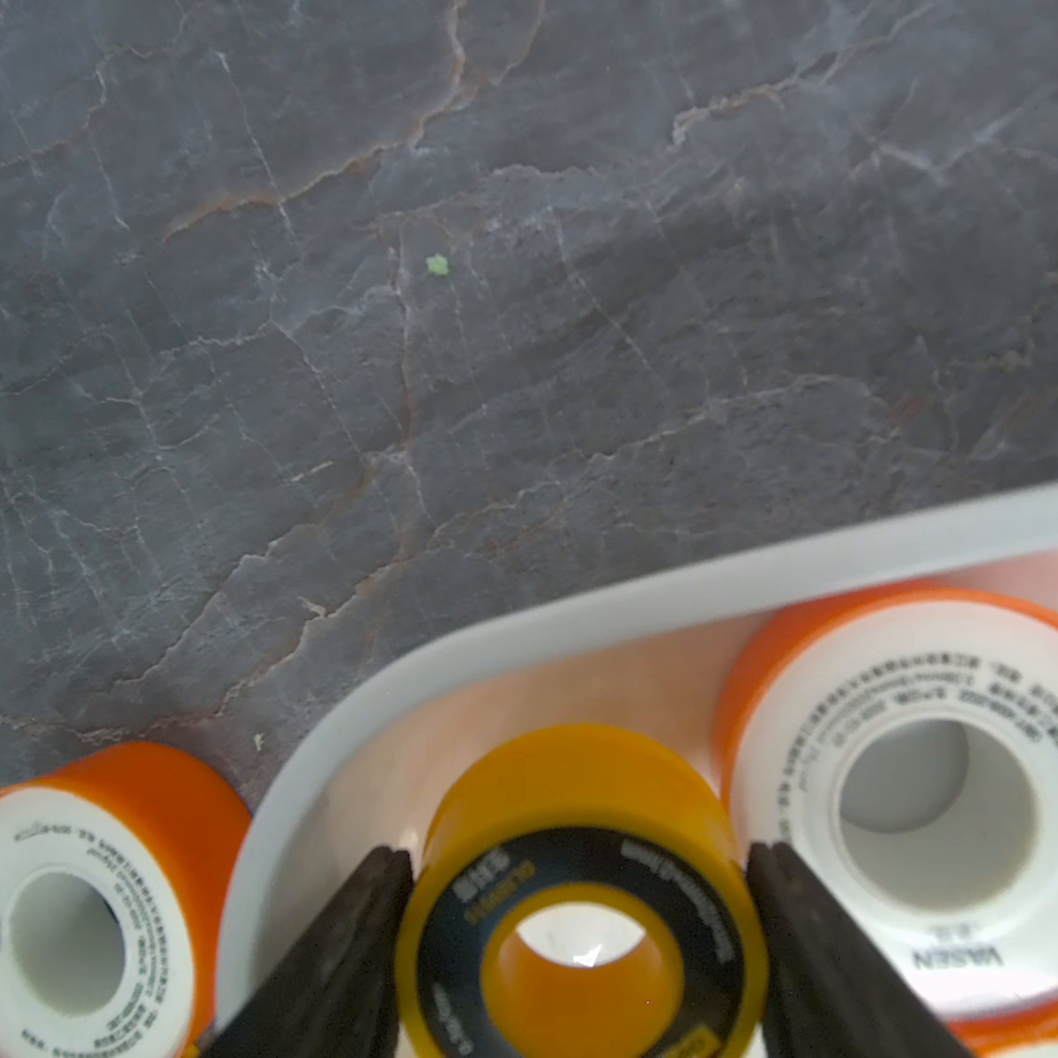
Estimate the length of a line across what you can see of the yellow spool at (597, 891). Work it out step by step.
Real size ≈ 4.6 cm
Endpoints: (414, 891), (748, 891)
Apparent size = 748 - 414 = 334 px
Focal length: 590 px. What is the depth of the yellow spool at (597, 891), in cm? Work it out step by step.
Depth = focal length × real size / apparent size = 590 × 4.6 / 334 = 8.1 cm
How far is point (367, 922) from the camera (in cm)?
7.6
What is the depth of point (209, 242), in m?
0.14
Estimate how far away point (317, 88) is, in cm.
13.5
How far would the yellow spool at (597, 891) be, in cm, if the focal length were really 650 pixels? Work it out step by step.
Depth = focal length × real size / apparent size = 650 × 4.6 / 334 = 9.0 cm
